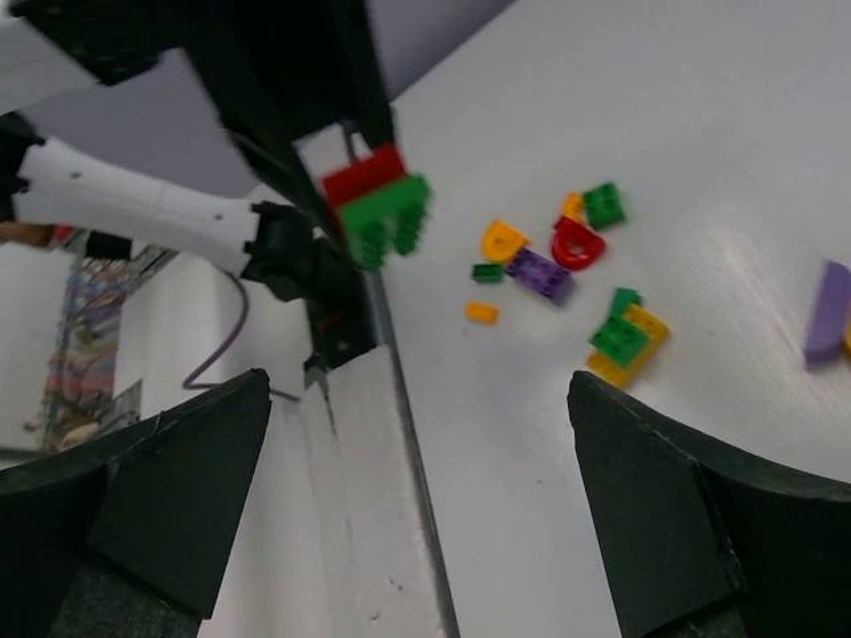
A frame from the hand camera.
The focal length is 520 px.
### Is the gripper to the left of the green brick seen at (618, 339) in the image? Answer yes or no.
Yes.

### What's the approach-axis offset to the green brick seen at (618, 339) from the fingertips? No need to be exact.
6 in.

